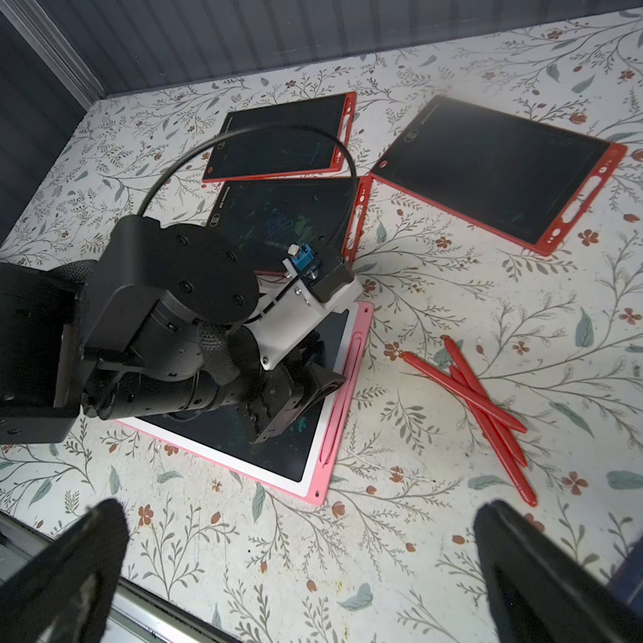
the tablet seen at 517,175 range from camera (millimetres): 386
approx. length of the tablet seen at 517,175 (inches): 8.7
